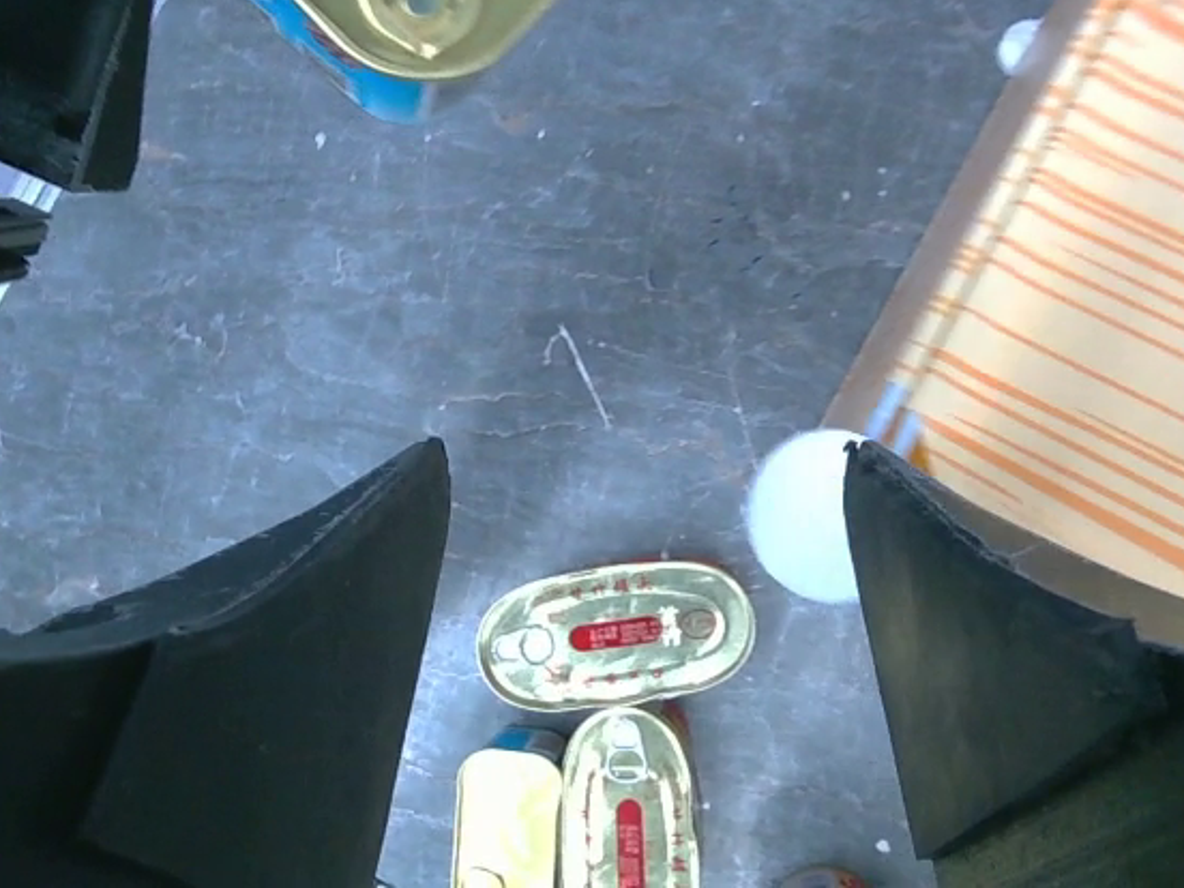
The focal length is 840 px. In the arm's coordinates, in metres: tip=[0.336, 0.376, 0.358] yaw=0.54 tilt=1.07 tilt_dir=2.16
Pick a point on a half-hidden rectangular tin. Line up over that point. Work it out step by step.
Half-hidden rectangular tin: pixel (509, 781)
Where the gripper would land: (703, 511)
Gap right in the image ≈ -0.100 m
Gap up in the image ≈ -0.137 m
Image right, in the arm's axes = (cos(yaw), sin(yaw)) = (cos(0.54), sin(0.54)) = (0.858, 0.514)
Image up, in the arm's axes = (-sin(yaw), cos(yaw)) = (-0.514, 0.858)
Move = gap right × image right + gap up × image up = -0.100 × (0.858, 0.514) + (-0.137) × (-0.514, 0.858) = (-0.015, -0.169) m
Goal = tip + move = (0.336, 0.376) + (-0.015, -0.169) = (0.321, 0.207) m
Length of the move = √((-0.015)² + (-0.169)²) = 0.170 m
Lined up before moving (within 0.02 m)? 0.170 ≥ 0.02, so no
